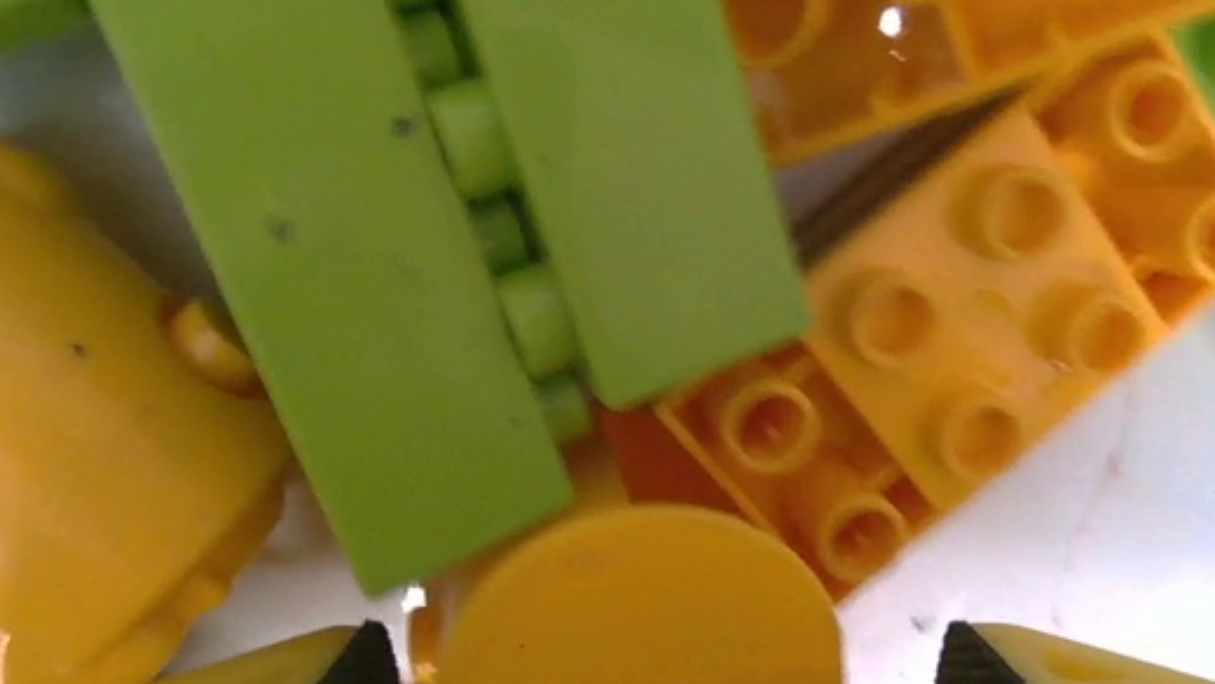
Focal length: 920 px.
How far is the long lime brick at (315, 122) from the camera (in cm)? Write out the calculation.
Actual size ≈ 1.9 cm
Edges: (177, 186), (416, 76)
Size in the image = √((416 - 177)² + (186 - 76)²) = 263 px
Distance from the camera = focal length × actual size / size in the image = 920 × 1.9 / 263 = 6.6 cm
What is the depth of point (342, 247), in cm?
7.1
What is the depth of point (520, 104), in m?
0.070
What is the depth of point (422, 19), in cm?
7.1
